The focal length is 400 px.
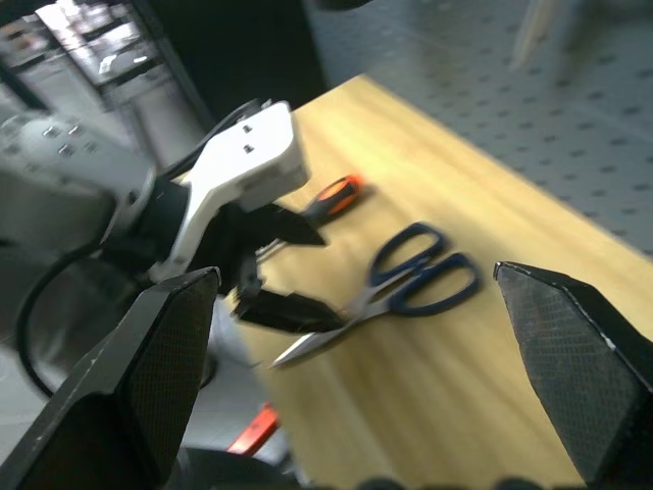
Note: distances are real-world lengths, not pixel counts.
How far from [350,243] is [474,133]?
16.9 centimetres

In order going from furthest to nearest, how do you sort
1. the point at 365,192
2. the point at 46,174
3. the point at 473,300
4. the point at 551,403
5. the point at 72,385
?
the point at 365,192 > the point at 473,300 > the point at 46,174 > the point at 551,403 > the point at 72,385

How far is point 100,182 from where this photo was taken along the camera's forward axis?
191 mm

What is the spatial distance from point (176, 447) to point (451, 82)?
405 mm

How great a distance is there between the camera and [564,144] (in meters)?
0.305

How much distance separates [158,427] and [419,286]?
27.4 cm

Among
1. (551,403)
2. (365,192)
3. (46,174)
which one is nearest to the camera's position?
(551,403)

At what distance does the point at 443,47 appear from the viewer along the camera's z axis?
376 mm

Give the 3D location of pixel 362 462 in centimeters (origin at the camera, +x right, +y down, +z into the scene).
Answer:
(2.7, 14.2, 25.9)

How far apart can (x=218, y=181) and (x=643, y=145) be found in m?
0.260

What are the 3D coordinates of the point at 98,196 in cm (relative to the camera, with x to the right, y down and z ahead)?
(-10.7, -2.3, 19.0)

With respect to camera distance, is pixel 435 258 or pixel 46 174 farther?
pixel 435 258

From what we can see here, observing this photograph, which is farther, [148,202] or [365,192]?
[365,192]

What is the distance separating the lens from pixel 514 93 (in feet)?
1.058

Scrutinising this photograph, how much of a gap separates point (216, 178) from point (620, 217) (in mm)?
291

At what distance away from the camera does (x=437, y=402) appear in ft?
0.882

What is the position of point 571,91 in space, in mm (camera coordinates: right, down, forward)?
(173, -106, 273)

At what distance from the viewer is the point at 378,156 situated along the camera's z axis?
0.444 meters

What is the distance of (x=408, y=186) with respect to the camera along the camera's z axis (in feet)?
1.322

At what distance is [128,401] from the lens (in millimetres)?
60

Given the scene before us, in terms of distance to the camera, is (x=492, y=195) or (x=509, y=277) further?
(x=492, y=195)

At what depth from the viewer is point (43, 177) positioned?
0.586 ft

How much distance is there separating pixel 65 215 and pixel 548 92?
12.67 inches
